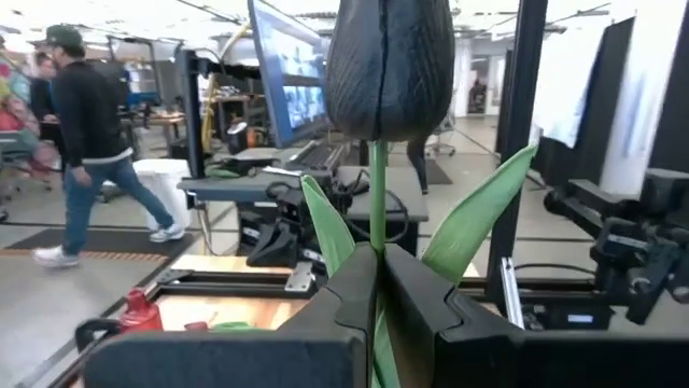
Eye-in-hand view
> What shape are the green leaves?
Long and pointed
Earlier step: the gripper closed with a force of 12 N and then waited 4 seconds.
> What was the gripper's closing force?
The closing force was 12 N.
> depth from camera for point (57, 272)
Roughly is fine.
2.5 m
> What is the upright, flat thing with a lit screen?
It is a computer monitor.
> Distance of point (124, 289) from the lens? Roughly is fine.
2.3 m
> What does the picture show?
A robot gripper holds an artificial flower by its stem in a busy workshop, with a monitor, equipment and a person walking in the background.
